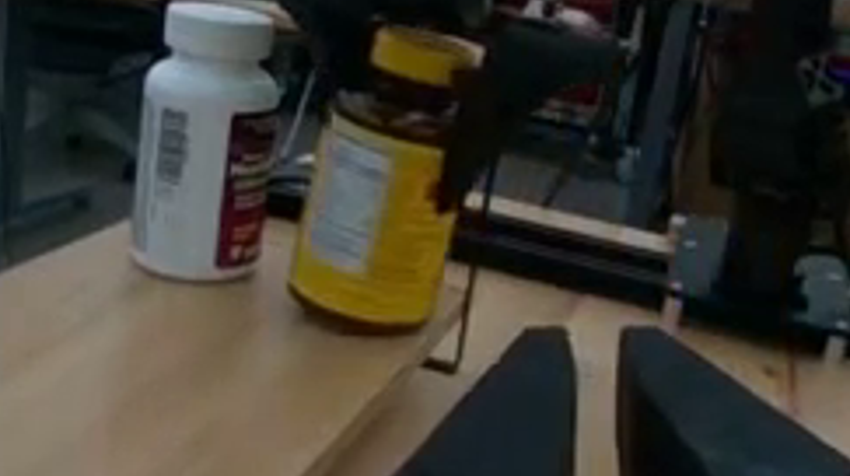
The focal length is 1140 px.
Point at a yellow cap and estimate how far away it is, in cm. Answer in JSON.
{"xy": [418, 54], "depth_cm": 49.5}
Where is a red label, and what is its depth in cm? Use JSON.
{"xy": [257, 124], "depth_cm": 54.4}
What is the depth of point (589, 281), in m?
0.79
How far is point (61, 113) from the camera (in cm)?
344.9
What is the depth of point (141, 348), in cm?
48.1
